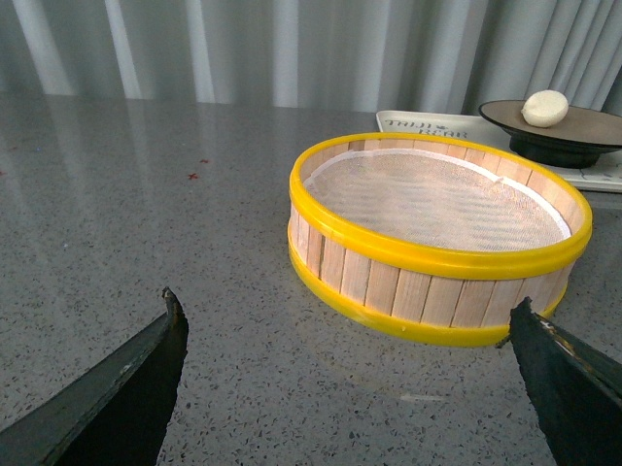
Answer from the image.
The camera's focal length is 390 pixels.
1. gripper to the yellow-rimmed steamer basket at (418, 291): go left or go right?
right
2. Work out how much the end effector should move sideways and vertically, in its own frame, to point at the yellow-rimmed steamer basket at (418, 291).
0.052 m to the right, 0.066 m down
